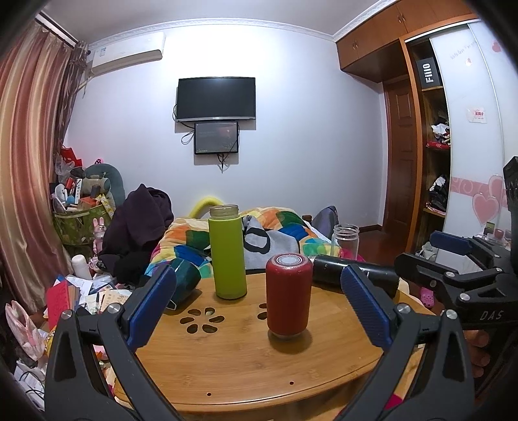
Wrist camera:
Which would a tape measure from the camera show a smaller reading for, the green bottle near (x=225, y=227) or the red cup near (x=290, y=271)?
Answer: The red cup
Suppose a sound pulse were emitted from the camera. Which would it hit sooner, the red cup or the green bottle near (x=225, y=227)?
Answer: The red cup
